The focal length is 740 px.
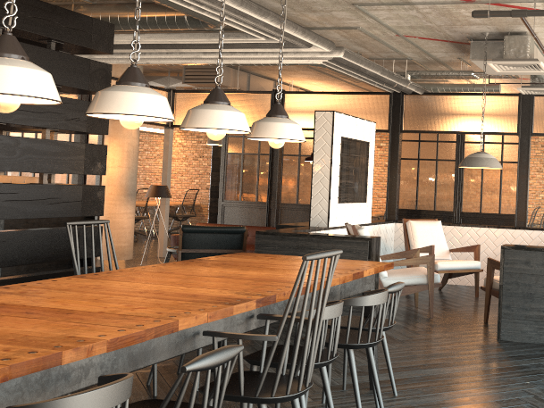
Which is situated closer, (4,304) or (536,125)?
(4,304)

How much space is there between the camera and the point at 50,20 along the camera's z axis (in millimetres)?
6942

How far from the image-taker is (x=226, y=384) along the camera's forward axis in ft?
9.16

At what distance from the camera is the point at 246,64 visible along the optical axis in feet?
31.6

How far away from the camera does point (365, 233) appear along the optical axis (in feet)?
24.3

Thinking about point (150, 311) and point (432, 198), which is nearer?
point (150, 311)

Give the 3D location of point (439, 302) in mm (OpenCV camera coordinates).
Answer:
(1904, 1134, 8368)

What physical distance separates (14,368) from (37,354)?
11 centimetres

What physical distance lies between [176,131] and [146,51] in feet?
32.0

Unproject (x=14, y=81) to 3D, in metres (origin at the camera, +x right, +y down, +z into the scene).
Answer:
(-0.83, -0.41, 2.74)

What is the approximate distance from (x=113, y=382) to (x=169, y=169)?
35.4 feet

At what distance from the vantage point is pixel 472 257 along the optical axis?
977 cm

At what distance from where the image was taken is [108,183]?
12305mm

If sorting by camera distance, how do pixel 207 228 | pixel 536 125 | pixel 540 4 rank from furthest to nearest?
pixel 536 125, pixel 207 228, pixel 540 4

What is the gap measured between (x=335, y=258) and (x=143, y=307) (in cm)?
77

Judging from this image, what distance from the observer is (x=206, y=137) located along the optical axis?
1821cm

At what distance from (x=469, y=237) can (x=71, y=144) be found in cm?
514

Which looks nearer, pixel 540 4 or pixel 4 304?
pixel 4 304

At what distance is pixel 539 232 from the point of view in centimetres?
934

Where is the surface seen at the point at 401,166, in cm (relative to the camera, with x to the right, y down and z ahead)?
(211, -61, 1211)

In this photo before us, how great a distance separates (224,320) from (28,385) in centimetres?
102

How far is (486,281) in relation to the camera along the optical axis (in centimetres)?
709

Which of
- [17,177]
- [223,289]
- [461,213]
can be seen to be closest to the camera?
[223,289]
